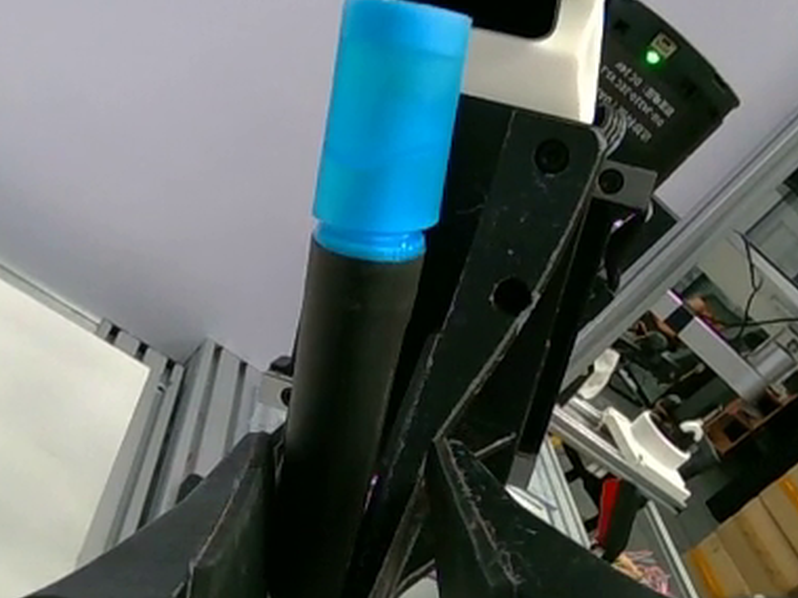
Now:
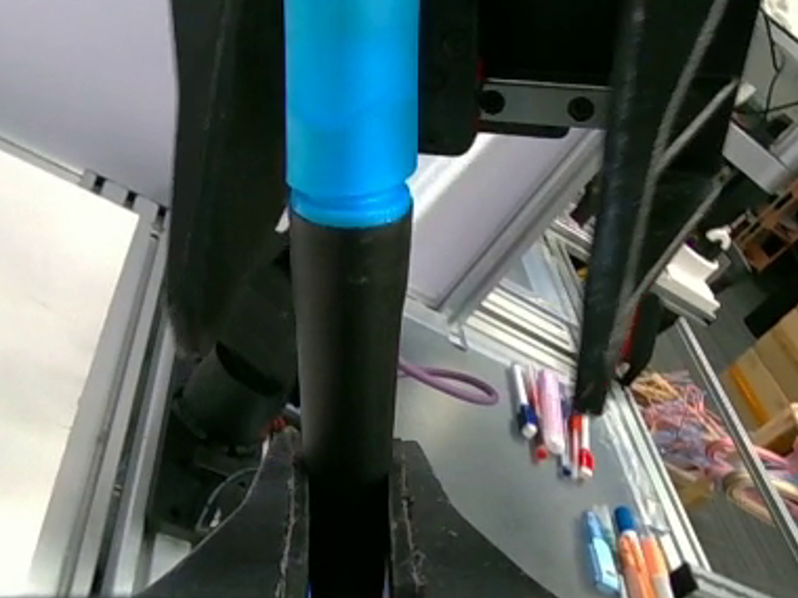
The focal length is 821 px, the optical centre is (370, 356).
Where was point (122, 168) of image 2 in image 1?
[138, 316]
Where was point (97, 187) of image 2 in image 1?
[111, 337]
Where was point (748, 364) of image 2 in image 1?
[710, 547]
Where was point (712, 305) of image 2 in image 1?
[683, 493]
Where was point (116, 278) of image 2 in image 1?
[124, 431]
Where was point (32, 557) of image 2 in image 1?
out of view
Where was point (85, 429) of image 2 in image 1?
hidden
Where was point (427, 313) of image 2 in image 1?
hidden
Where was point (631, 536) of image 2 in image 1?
out of view
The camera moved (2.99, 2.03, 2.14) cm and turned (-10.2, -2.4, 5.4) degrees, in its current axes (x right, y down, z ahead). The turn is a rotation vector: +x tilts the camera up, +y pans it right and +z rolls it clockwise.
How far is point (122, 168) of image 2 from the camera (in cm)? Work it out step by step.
Same point in image 1: (138, 316)
Lens distortion: small
Corrected for the turn = (138, 316) rotated by (10.2, 2.4, -5.4) degrees = (160, 189)
Disparity in x = 160 − 122 = 38 px
Pixels from centre = 160 − 370 = -210 px
Depth = (focal length × move right − pixels from centre × move ahead) ÷ disparity = (821 × 2.99 − (-210) × 2.14) ÷ 38 = (2454.79 − (-449.4)) ÷ 38 = 2904.19 ÷ 38 = 76.4 cm
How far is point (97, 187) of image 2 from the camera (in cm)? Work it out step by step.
Same point in image 1: (111, 337)
Lens distortion: small
Corrected for the turn = (111, 337) rotated by (10.2, 2.4, -5.4) degrees = (137, 213)
Disparity in x = 137 − 97 = 40 px
Pixels from centre = 137 − 370 = -233 px
Depth = (focal length × move right − pixels from centre × move ahead) ÷ disparity = (821 × 2.99 − (-233) × 2.14) ÷ 40 = (2454.79 − (-498.62)) ÷ 40 = 2953.41 ÷ 40 = 73.8 cm
